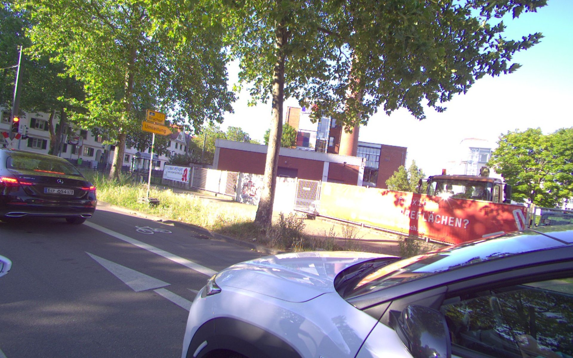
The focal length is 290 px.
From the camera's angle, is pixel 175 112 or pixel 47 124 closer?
pixel 175 112

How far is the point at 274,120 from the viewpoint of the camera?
808 centimetres

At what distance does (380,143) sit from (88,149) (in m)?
58.4

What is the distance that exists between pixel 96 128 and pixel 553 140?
108ft

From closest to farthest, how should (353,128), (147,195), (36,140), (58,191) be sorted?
(58,191) → (353,128) → (147,195) → (36,140)

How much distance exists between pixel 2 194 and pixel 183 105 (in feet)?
55.4

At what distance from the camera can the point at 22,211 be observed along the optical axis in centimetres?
516

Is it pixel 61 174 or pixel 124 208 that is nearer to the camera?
pixel 61 174

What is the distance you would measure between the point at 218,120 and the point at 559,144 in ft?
86.6

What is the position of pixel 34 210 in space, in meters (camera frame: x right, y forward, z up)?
(-4.54, 5.28, -0.40)

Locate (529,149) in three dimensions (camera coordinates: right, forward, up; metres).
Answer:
(19.80, 24.12, 2.93)

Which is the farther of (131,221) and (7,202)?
(131,221)

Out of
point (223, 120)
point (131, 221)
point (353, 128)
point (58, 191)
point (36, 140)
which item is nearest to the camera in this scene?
point (58, 191)

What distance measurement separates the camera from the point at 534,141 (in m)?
24.2

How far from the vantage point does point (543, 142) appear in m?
24.2

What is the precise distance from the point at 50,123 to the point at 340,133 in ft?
149

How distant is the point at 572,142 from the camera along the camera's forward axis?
22.7 m

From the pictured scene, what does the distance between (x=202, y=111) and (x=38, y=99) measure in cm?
1940

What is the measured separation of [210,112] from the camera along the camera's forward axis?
20.9m

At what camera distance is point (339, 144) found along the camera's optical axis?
55661 millimetres

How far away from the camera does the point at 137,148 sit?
57.8 metres

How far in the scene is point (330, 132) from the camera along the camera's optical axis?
6291 cm

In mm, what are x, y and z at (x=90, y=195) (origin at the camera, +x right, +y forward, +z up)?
(-4056, 6050, -170)
